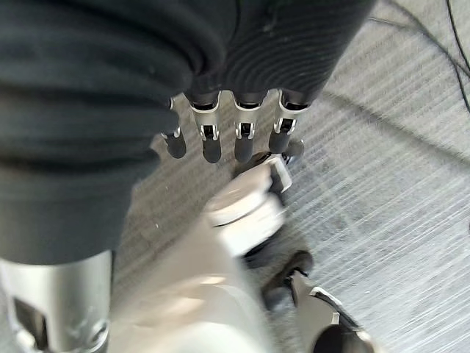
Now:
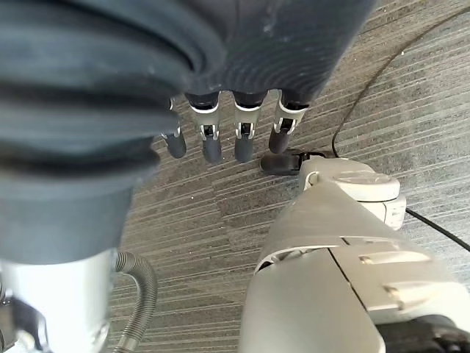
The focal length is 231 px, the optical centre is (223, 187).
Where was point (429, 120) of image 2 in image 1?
[344, 186]
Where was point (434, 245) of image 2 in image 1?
[392, 285]
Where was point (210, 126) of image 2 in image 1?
on the gripper
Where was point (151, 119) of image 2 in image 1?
on the gripper
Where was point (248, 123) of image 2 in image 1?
on the gripper
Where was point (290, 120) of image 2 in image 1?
on the gripper
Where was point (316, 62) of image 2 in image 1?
on the gripper
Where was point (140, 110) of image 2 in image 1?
on the gripper
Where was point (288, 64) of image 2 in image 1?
on the gripper
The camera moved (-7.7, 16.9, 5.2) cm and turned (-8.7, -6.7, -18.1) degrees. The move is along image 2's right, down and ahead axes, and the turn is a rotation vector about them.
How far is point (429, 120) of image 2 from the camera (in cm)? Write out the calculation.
Same point in image 1: (344, 186)
Lens distortion: small
Corrected for the turn = (344, 186) rotated by (8.7, 6.7, 18.1) degrees = (380, 195)
Disparity in y = 195 - 120 = 75 px
Pixels from centre = 195 - 187 = 8 px
Depth = (focal length * move down - pixels from centre * move ahead) / disparity = (231 * 16.9 - 8 * 5.2) / 75 = (3903.9 - 41.6) / 75 = 3862.3 / 75 = 51.5 cm
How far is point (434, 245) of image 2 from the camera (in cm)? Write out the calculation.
Same point in image 1: (392, 285)
Lens distortion: small
Corrected for the turn = (392, 285) rotated by (8.7, 6.7, 18.1) degrees = (387, 304)
Disparity in y = 304 - 245 = 59 px
Pixels from centre = 304 - 187 = 117 px
Depth = (focal length * move down - pixels from centre * move ahead) / disparity = (231 * 16.9 - 117 * 5.2) / 59 = (3903.9 - 608.4) / 59 = 3295.5 / 59 = 55.9 cm
